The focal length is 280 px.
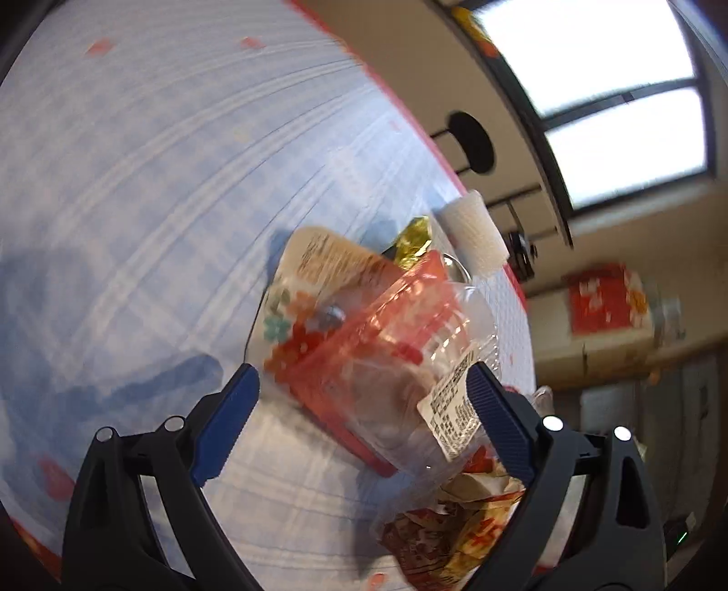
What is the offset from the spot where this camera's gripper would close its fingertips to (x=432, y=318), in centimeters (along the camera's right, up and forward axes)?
(3.9, 1.9, 2.6)

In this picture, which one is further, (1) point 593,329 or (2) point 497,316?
(1) point 593,329

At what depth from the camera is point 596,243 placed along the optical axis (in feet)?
4.30

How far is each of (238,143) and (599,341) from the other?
1.83m

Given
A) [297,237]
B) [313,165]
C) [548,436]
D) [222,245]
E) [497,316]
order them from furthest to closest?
1. [497,316]
2. [313,165]
3. [297,237]
4. [222,245]
5. [548,436]

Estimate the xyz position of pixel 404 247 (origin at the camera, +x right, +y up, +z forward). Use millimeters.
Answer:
(31, 34, 216)

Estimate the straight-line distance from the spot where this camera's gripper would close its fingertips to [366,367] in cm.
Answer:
1.5

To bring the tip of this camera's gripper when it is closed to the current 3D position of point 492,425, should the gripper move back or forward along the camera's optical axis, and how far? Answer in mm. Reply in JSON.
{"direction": "back", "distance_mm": 46}

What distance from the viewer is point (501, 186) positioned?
1.24 metres

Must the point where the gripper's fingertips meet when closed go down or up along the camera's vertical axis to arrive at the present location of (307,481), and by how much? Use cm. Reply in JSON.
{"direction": "down", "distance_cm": 8.7}

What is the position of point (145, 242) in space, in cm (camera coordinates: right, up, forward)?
(-11.6, 2.6, 11.4)

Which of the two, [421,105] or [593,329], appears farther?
[593,329]

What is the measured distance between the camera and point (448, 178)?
44.2 centimetres

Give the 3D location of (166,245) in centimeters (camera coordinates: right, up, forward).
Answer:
(-10.7, 2.5, 12.3)

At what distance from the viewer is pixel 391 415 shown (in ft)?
0.47

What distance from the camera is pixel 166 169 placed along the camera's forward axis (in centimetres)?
12.6

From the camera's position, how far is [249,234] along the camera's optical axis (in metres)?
0.16

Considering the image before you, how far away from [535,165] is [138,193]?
1.46 meters

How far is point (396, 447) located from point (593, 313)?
1802mm

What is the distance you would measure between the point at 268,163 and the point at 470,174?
1305 mm

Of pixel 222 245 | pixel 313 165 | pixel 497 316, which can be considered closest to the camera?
pixel 222 245

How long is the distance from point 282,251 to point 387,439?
13.6cm

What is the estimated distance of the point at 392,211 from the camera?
11.23 inches

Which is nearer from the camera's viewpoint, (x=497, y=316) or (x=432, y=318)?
(x=432, y=318)

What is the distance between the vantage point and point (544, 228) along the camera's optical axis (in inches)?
53.99

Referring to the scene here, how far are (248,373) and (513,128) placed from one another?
1.34 m

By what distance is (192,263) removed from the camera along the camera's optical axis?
133 millimetres
